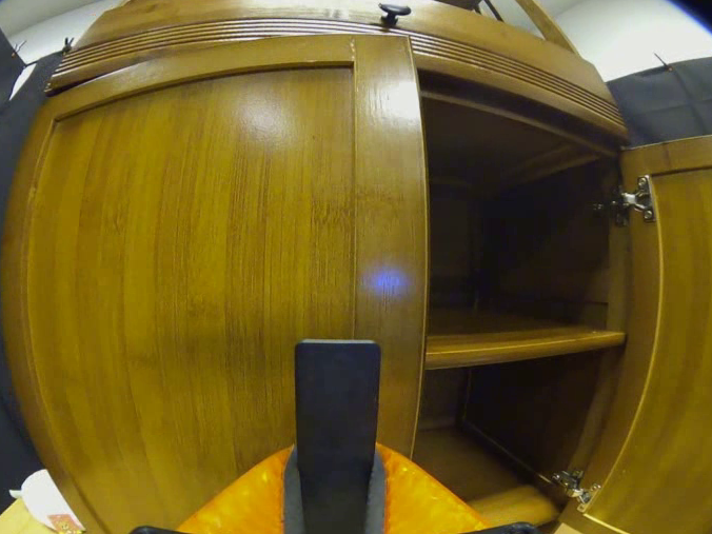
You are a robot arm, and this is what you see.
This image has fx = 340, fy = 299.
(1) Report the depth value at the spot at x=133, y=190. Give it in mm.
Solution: 159 mm.
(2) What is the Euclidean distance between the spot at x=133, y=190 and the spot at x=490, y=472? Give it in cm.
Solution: 59.2 cm.
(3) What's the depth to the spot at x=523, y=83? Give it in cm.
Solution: 23.5 cm.
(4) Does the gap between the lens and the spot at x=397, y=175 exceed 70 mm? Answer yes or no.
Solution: Yes.
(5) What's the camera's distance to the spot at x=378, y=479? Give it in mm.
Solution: 98 mm.
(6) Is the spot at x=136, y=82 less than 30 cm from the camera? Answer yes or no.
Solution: Yes.
